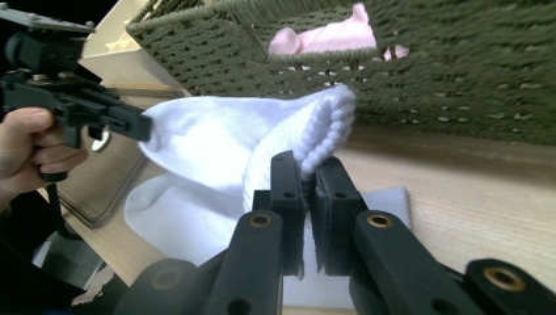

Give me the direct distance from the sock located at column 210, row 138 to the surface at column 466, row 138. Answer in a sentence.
I'd say 17.8 cm.
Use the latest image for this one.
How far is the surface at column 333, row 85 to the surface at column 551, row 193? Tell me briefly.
Straight line: 13.2 cm.
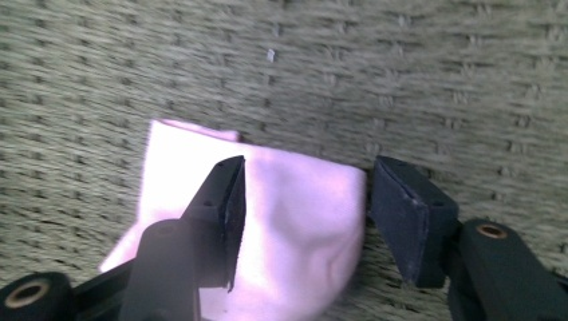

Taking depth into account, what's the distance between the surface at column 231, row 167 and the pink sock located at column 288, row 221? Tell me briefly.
Around 2.8 cm, point to point.
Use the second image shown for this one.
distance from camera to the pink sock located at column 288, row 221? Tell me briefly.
Maybe 10.1 cm.
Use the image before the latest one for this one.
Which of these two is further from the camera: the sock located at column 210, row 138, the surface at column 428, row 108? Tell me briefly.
The sock located at column 210, row 138, I'd say.
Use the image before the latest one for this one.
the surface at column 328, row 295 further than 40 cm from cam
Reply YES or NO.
NO
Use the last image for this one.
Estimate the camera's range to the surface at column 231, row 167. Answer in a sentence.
The depth is 9.0 cm.
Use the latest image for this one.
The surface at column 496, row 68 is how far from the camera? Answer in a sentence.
The camera is 10.8 cm from the surface at column 496, row 68.
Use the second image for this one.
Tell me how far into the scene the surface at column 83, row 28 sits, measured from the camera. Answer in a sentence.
It's 14.6 cm away.
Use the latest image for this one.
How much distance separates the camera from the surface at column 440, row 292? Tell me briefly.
11.9 cm from the camera.
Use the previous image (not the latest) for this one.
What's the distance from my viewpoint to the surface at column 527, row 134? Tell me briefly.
15.4 cm or so.
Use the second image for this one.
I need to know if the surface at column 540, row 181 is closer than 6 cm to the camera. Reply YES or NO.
NO
